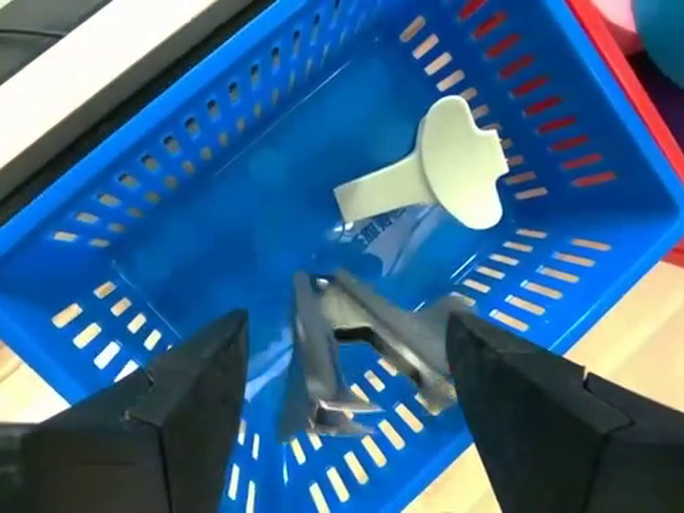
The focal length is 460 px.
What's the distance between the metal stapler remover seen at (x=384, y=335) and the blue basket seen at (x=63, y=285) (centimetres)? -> About 8.2 centimetres.
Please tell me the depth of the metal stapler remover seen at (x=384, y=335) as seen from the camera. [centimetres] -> About 11.6 centimetres.
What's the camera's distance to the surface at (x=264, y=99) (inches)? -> About 5.3 inches.
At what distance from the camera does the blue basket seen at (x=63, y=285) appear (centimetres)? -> About 11.2 centimetres.
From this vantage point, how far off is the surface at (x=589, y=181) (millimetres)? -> About 147 millimetres.
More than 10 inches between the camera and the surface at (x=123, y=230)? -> No.
